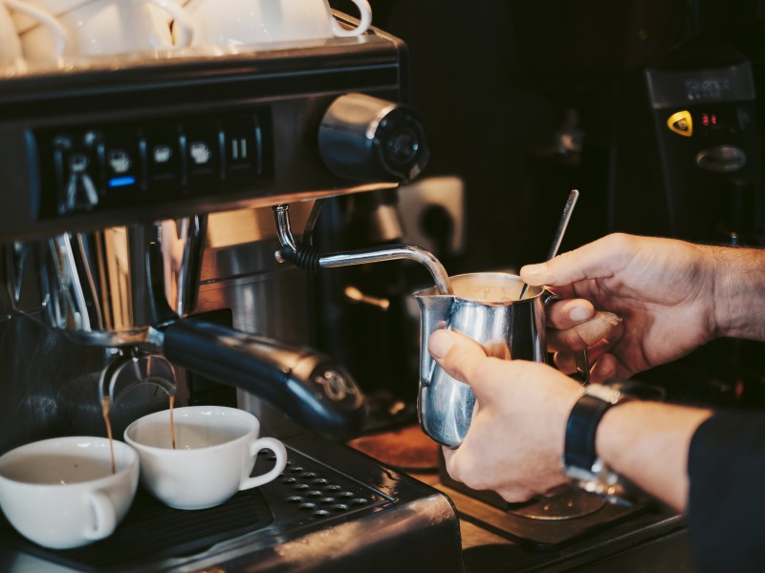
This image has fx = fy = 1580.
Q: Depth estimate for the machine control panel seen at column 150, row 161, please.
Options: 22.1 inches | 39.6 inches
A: 39.6 inches
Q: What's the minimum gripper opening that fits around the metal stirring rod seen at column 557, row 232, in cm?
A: 0.6 centimetres.
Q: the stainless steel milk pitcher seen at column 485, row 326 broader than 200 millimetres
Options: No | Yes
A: No
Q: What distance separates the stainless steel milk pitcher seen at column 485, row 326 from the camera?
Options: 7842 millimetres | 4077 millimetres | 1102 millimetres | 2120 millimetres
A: 1102 millimetres
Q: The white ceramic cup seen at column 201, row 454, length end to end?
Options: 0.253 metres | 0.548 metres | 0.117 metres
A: 0.117 metres
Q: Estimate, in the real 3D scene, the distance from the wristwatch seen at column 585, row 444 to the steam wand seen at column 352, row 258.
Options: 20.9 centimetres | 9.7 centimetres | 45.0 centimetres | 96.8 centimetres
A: 20.9 centimetres
